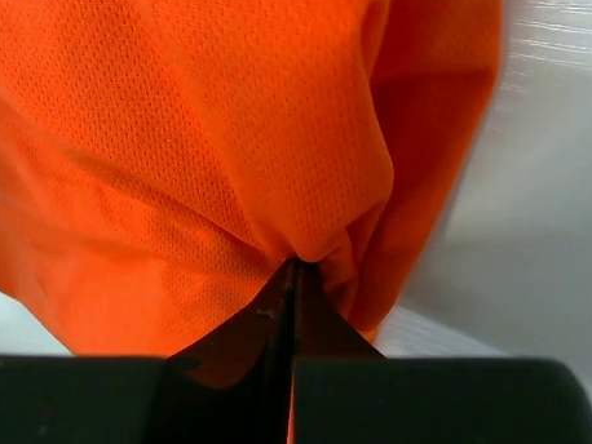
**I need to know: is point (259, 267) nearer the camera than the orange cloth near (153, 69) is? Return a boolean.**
False

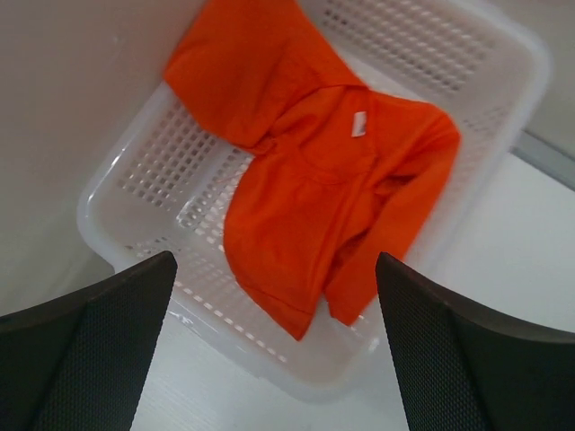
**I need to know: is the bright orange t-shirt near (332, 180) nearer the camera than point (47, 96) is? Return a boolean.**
False

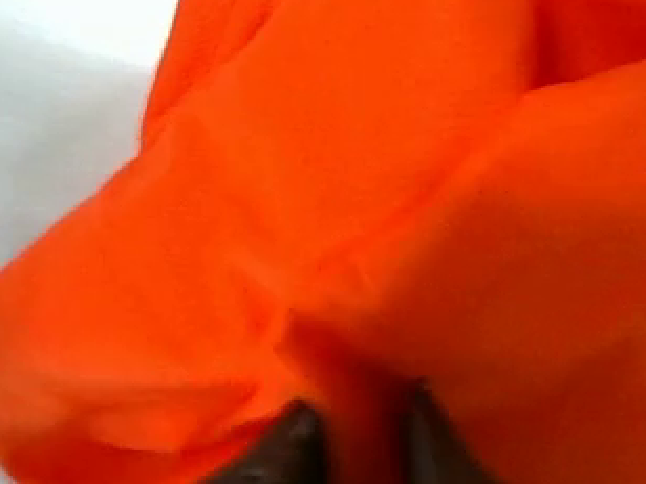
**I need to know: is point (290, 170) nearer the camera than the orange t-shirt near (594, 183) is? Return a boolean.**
False

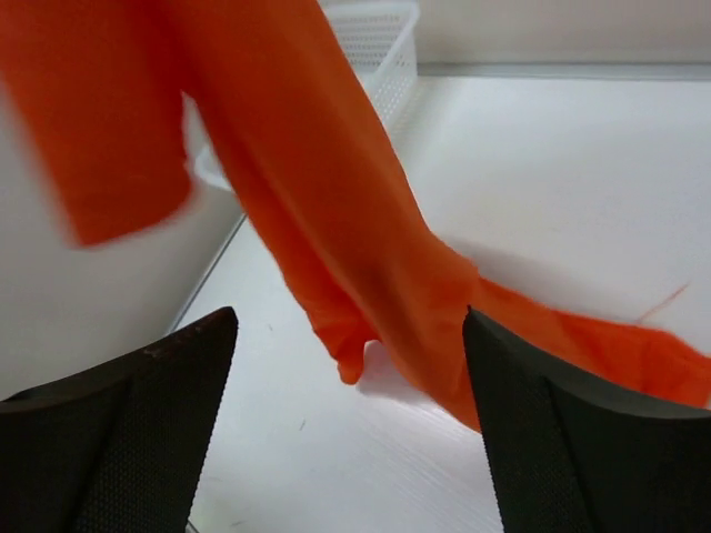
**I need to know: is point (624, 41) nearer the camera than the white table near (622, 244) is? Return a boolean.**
False

